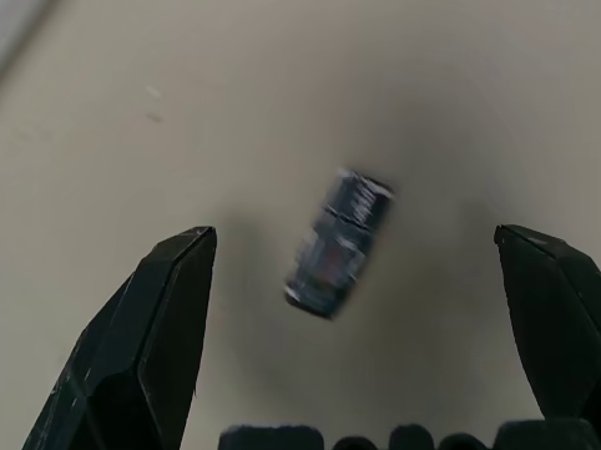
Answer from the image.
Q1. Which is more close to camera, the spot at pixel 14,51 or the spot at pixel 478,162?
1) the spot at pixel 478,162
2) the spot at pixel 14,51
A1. 2

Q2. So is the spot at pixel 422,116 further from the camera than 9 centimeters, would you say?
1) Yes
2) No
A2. 1

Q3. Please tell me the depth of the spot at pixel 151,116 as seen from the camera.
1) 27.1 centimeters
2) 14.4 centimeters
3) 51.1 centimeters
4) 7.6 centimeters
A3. 2

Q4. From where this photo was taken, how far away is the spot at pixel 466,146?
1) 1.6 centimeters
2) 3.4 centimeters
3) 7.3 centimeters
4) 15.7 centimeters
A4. 4

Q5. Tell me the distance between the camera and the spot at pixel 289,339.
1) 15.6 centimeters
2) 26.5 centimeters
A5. 1

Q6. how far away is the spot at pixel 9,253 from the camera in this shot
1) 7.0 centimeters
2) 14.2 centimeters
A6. 2

